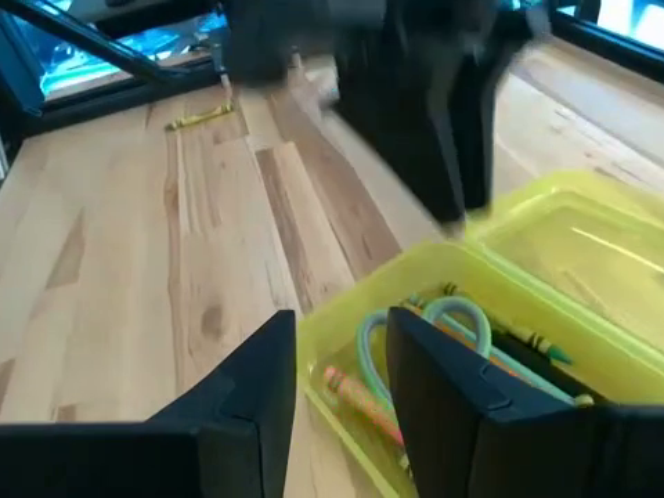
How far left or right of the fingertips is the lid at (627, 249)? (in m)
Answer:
0.215 m to the right.
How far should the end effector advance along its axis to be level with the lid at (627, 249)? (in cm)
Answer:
Approximately 18.9 cm.
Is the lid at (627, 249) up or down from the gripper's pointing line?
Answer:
Down.
